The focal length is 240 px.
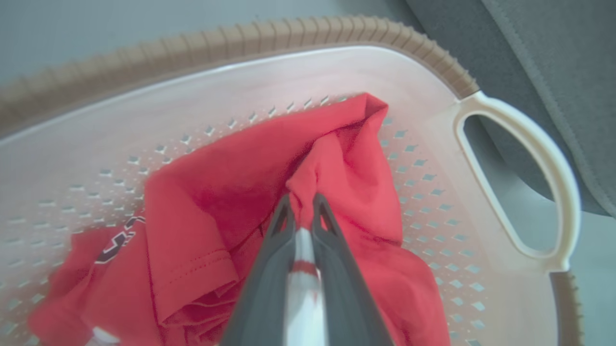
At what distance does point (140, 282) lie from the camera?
0.371 ft

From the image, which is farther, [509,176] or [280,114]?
[509,176]

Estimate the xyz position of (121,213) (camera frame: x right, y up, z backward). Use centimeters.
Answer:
(-11.8, -2.0, -14.4)

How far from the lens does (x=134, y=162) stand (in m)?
0.112

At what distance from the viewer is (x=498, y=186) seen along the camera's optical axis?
0.361 metres

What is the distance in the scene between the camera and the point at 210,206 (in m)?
0.148

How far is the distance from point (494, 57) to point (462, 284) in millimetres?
253

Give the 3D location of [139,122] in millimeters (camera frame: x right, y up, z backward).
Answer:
(-67, 24, -91)

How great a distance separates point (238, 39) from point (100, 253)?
142mm

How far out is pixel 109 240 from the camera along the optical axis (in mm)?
137

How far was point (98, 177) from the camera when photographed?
0.339 feet

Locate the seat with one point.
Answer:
[568, 52]

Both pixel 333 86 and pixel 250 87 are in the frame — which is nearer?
pixel 250 87

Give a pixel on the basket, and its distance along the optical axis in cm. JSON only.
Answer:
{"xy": [337, 34], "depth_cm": 10.1}

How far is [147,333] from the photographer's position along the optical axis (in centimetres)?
10.7

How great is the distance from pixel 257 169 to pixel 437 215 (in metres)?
0.143

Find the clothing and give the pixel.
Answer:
[346,168]

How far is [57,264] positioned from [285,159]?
15.1 centimetres

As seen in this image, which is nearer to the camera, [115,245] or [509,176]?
[115,245]

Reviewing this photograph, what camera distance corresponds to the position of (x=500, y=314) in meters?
0.156
